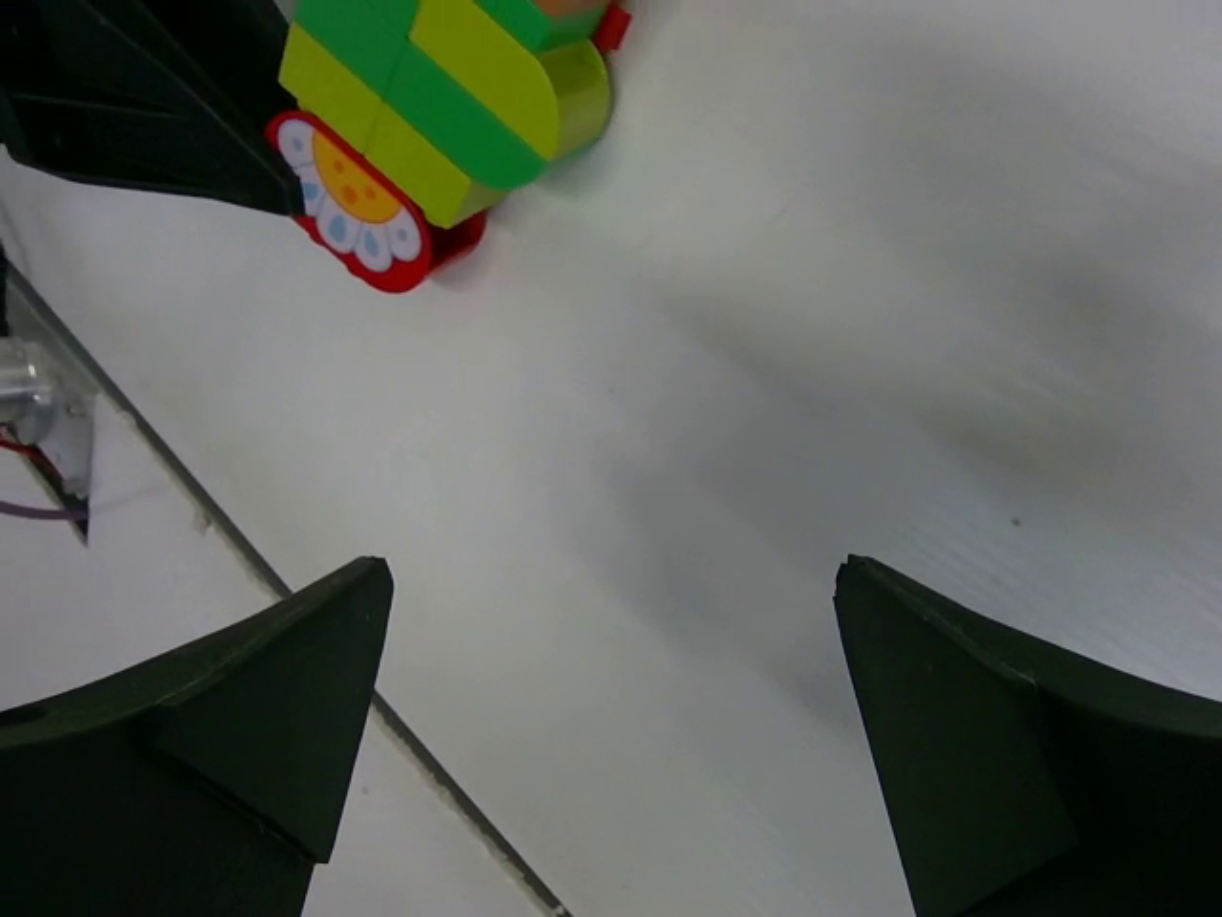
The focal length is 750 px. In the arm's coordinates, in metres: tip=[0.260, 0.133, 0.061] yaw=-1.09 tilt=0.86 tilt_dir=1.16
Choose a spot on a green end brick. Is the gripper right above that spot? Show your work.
Green end brick: pixel (354, 29)
Where the gripper would land: (776, 495)
Error right in the picture ~ -0.095 m
Error up in the picture ~ 0.122 m
Picture right, in the arm's axes = (cos(yaw), sin(yaw)) = (cos(-1.09), sin(-1.09)) = (0.462, -0.887)
Picture up, in the arm's axes = (-sin(yaw), cos(yaw)) = (0.887, 0.462)
Move = error right * picture right + error up * picture up = -0.095 * (0.462, -0.887) + 0.122 * (0.887, 0.462) = (0.064, 0.141) m
Goal = tip + move = (0.260, 0.133) + (0.064, 0.141) = (0.324, 0.274) m
Length of the move = sqrt(0.064**2 + 0.141**2) = 0.155 m
Lined up (within 0.02 m)? 0.155 >= 0.02, so no
